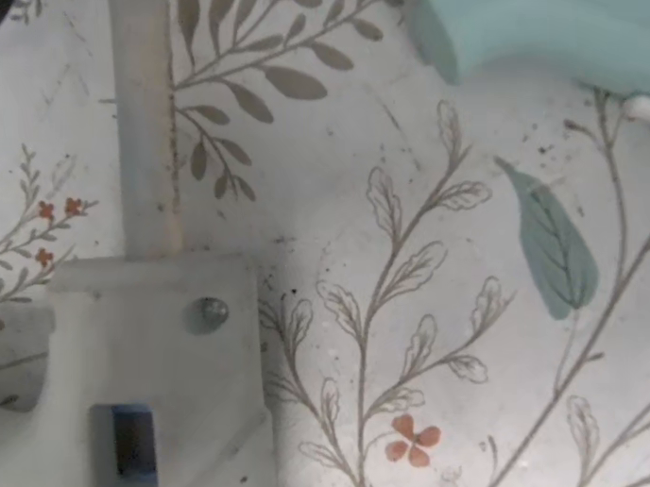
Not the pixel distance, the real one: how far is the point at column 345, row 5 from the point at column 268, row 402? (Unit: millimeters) 85 millimeters
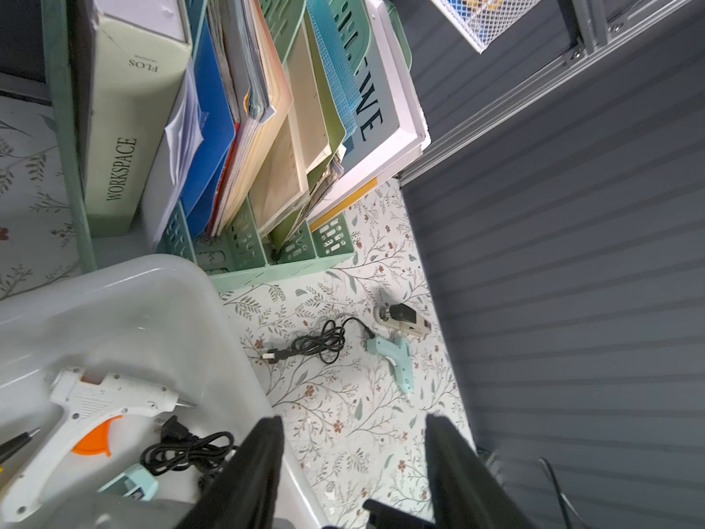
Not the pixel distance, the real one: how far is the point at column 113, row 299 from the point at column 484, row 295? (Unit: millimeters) 721 millimeters
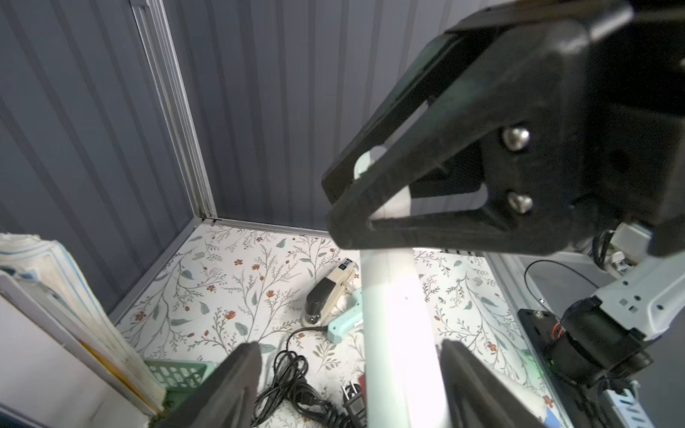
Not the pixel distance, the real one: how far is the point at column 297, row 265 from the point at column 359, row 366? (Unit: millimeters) 223 millimeters
